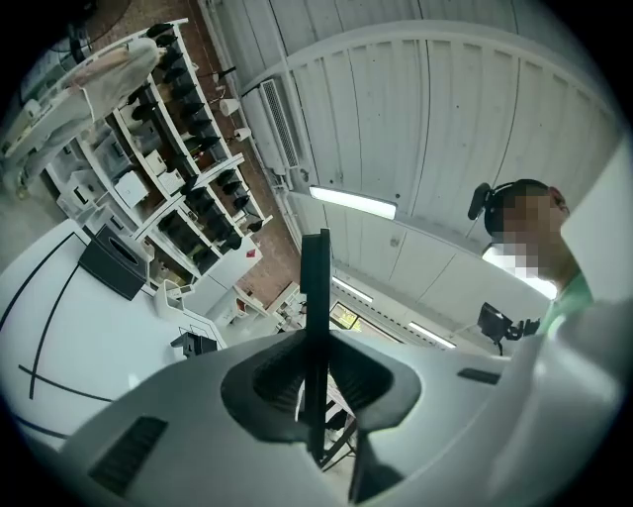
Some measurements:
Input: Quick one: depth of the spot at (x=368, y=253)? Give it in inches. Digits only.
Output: 116.1
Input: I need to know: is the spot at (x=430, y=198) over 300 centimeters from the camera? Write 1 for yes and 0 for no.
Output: 0
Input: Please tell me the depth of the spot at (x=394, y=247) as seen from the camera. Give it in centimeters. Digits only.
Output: 231.6
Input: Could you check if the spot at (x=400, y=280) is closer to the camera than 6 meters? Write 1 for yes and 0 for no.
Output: 1
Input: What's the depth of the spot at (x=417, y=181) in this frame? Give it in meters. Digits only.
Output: 1.395
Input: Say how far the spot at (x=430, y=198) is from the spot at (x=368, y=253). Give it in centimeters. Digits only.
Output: 167.6
